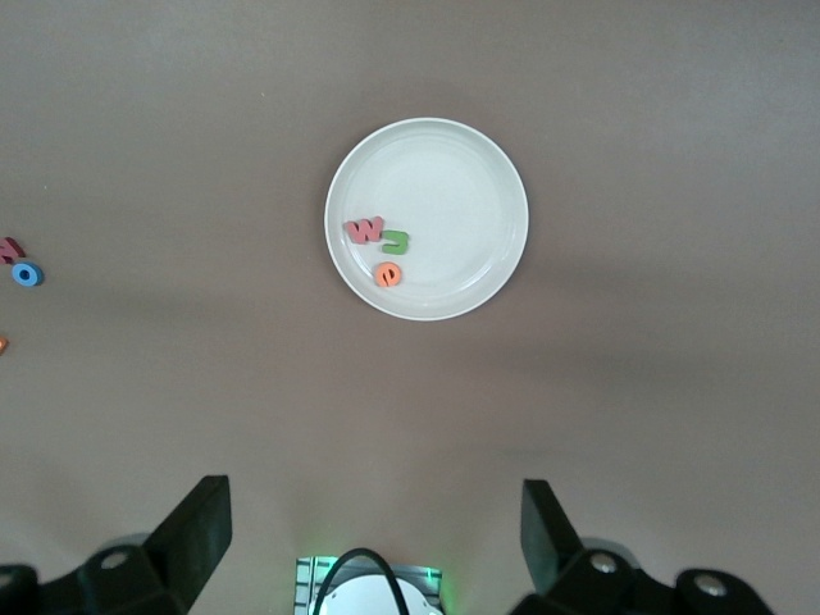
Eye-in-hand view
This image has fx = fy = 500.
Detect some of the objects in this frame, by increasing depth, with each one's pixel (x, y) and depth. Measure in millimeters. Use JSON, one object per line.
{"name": "white plate", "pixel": [461, 203], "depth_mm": 497}
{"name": "orange letter", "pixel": [386, 274], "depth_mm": 515}
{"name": "blue letter O", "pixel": [27, 273], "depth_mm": 517}

